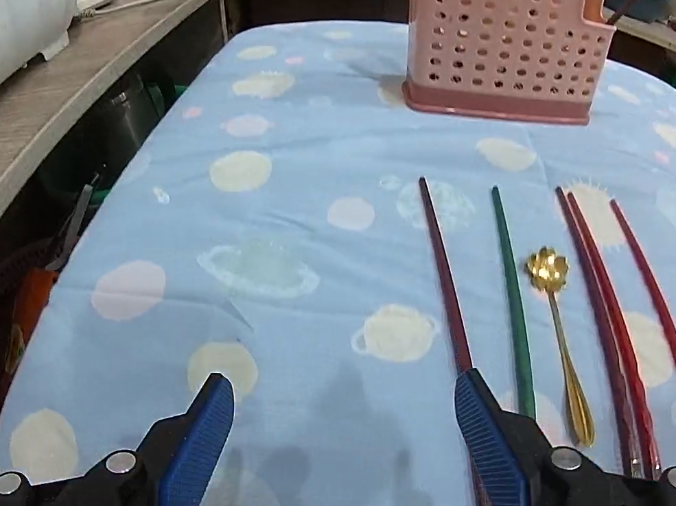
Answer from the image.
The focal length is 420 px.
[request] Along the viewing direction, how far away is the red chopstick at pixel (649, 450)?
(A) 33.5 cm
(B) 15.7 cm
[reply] (B) 15.7 cm
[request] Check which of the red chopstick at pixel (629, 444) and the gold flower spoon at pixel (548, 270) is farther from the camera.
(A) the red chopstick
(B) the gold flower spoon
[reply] (B) the gold flower spoon
